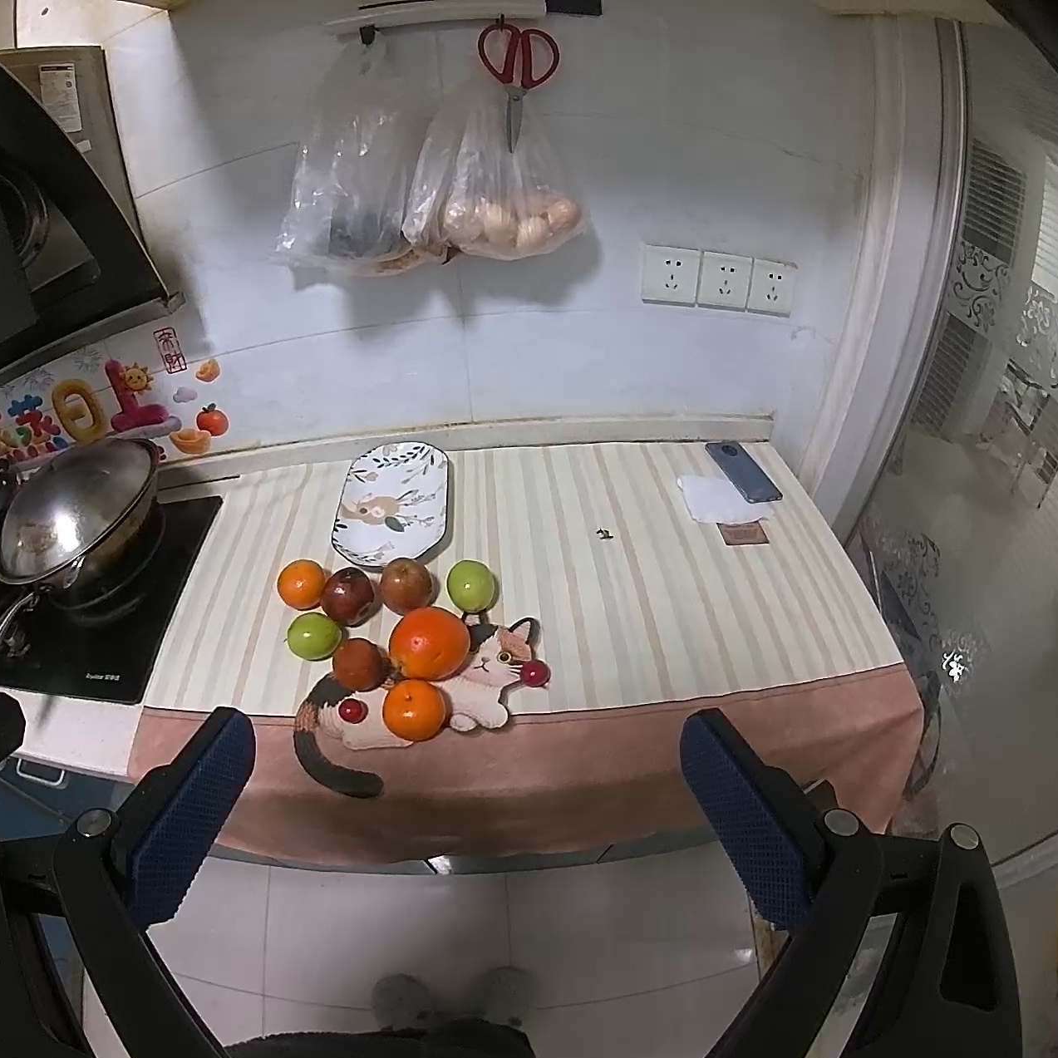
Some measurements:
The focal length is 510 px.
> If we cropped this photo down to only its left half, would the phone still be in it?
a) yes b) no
b
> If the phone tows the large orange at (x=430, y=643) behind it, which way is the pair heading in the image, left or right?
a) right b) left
a
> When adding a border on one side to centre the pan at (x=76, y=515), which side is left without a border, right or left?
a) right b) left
a
